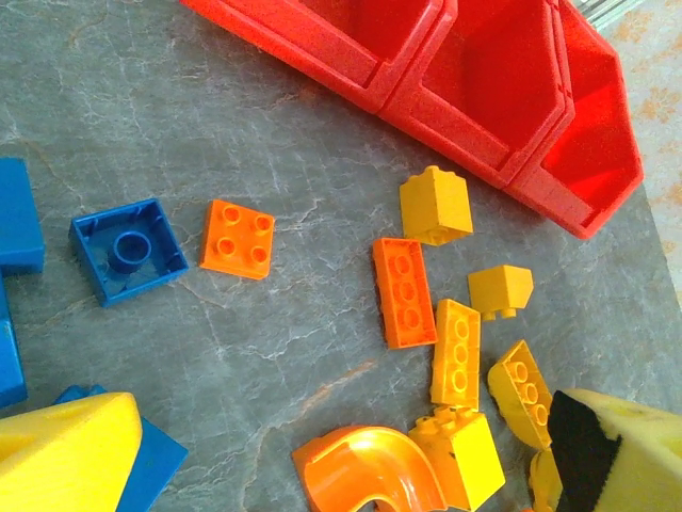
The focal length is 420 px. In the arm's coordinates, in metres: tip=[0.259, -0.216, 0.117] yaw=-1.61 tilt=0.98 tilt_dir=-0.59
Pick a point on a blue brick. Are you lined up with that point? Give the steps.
Blue brick: pixel (129, 251)
Spot straight below the gripper: (189, 409)
Offset right in the image ≈ -0.034 m
Offset up in the image ≈ 0.060 m
Image right, in the arm's axes = (cos(yaw), sin(yaw)) = (cos(-1.61), sin(-1.61)) = (-0.039, -0.999)
Image up, in the arm's axes = (-sin(yaw), cos(yaw)) = (0.999, -0.039)
Move = offset right * image right + offset up * image up = -0.034 * (-0.039, -0.999) + 0.060 * (0.999, -0.039) = (0.061, 0.032) m
Goal = tip + move = (0.259, -0.216) + (0.061, 0.032) = (0.320, -0.184) m
Length of the move = sqrt(0.061^2 + 0.032^2) = 0.069 m
Lined up (within 0.02 m)? 0.069 >= 0.02, so no
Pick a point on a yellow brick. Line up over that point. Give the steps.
Yellow brick: pixel (434, 196)
Spot straight below the gripper: (189, 409)
Offset right in the image ≈ 0.126 m
Offset up in the image ≈ 0.122 m
Image right, in the arm's axes = (cos(yaw), sin(yaw)) = (cos(-1.61), sin(-1.61)) = (-0.039, -0.999)
Image up, in the arm's axes = (-sin(yaw), cos(yaw)) = (0.999, -0.039)
Move = offset right * image right + offset up * image up = 0.126 * (-0.039, -0.999) + 0.122 * (0.999, -0.039) = (0.117, -0.131) m
Goal = tip + move = (0.259, -0.216) + (0.117, -0.131) = (0.376, -0.347) m
Length of the move = sqrt(0.117^2 + (-0.131)^2) = 0.176 m
Lined up before moving (within 0.02 m)? 0.176 >= 0.02, so no
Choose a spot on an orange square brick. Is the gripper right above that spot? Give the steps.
Orange square brick: pixel (238, 232)
Spot straight below the gripper: (189, 409)
Offset right in the image ≈ 0.011 m
Offset up in the image ≈ 0.078 m
Image right, in the arm's axes = (cos(yaw), sin(yaw)) = (cos(-1.61), sin(-1.61)) = (-0.039, -0.999)
Image up, in the arm's axes = (-sin(yaw), cos(yaw)) = (0.999, -0.039)
Move = offset right * image right + offset up * image up = 0.011 * (-0.039, -0.999) + 0.078 * (0.999, -0.039) = (0.077, -0.014) m
Goal = tip + move = (0.259, -0.216) + (0.077, -0.014) = (0.336, -0.230) m
Length of the move = sqrt(0.077^2 + (-0.014)^2) = 0.078 m
Lined up (within 0.02 m)? 0.078 >= 0.02, so no
